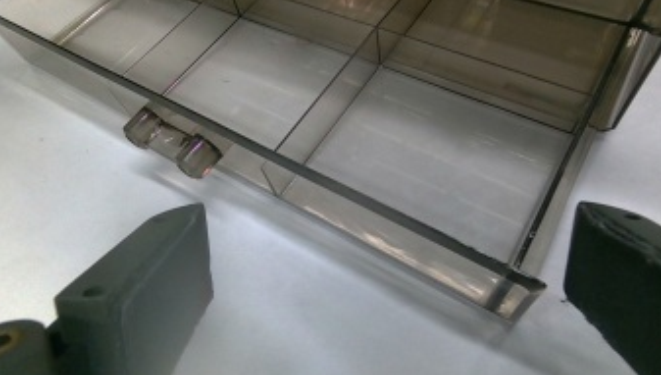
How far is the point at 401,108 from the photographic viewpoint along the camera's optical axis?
0.506 feet

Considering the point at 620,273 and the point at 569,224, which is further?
the point at 569,224

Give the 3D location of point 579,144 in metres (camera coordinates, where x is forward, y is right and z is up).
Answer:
(0.134, 0.081, 0.014)

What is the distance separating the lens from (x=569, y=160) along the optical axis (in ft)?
0.427

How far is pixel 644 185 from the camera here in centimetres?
12.5

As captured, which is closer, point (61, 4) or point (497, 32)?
point (497, 32)

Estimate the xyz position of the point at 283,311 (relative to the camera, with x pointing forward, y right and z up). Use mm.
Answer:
(121, -13, -35)

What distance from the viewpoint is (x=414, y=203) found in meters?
0.133

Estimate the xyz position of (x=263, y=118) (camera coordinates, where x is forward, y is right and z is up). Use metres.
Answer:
(0.161, -0.025, 0.026)

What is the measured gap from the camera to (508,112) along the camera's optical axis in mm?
146

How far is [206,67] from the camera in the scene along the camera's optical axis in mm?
182

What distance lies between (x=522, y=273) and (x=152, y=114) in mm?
119

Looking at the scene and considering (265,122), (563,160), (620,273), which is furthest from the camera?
(265,122)

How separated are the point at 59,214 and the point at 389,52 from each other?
0.134 meters

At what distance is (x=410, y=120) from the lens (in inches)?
5.93

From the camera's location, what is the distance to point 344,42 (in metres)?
0.176

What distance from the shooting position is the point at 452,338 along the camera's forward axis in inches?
4.33

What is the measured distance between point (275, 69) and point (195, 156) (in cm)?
6.2

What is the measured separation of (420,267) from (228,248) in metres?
0.059

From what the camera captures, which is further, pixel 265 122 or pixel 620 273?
pixel 265 122

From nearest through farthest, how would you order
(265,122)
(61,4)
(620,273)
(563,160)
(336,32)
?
1. (620,273)
2. (563,160)
3. (265,122)
4. (336,32)
5. (61,4)

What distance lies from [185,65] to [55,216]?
0.078m

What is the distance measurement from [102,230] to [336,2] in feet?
0.434
